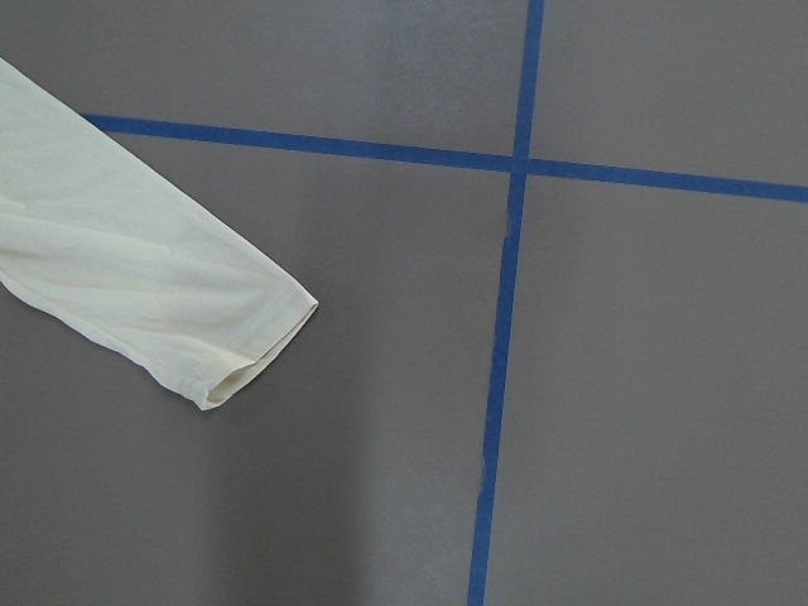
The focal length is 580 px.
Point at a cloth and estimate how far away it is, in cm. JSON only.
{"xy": [107, 249], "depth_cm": 36.4}
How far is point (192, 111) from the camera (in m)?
0.368
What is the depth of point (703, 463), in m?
0.357
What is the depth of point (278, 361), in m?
0.361
